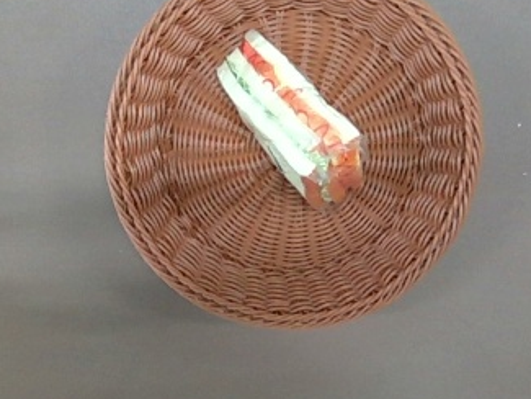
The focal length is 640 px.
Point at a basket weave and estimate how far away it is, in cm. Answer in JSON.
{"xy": [208, 211], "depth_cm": 55.6}
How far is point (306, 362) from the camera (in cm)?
60.4
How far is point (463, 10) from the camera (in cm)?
51.5
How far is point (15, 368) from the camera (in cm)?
61.1
